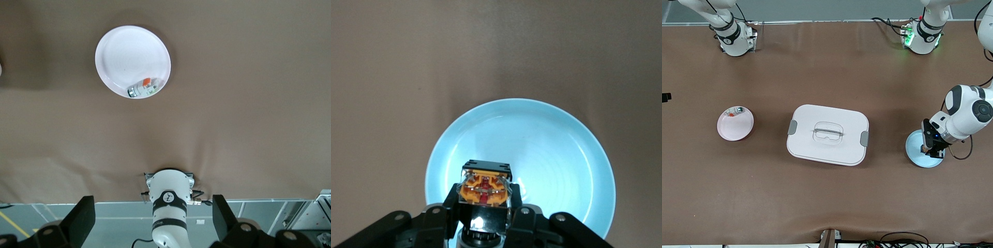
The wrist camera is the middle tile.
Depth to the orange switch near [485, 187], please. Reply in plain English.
Around 5.4 inches.

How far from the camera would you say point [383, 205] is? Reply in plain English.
The camera is 9.4 inches from point [383, 205].

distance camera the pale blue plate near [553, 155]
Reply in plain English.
8.1 inches, roughly.

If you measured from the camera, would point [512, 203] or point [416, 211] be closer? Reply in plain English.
Should be point [512, 203].

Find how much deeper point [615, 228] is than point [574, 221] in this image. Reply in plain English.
Point [615, 228] is 3.9 inches farther back.

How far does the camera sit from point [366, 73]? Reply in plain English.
Roughly 9.2 inches.

